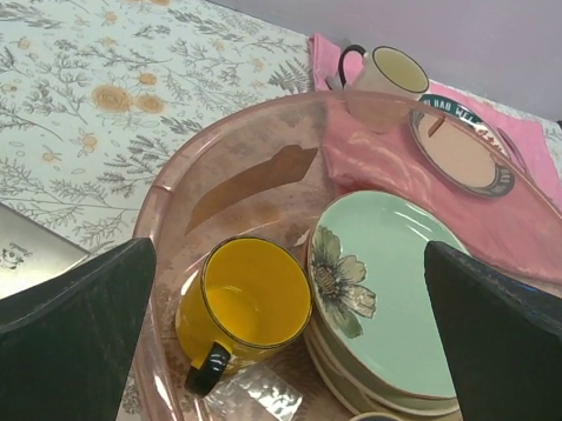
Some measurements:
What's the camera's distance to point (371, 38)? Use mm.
About 763 mm.
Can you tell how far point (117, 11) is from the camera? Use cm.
About 57.2 cm.
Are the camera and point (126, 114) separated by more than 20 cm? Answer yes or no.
Yes.
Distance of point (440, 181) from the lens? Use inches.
About 23.7 in.
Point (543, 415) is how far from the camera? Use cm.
About 8.0 cm.
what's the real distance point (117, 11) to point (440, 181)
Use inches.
About 18.4 in.
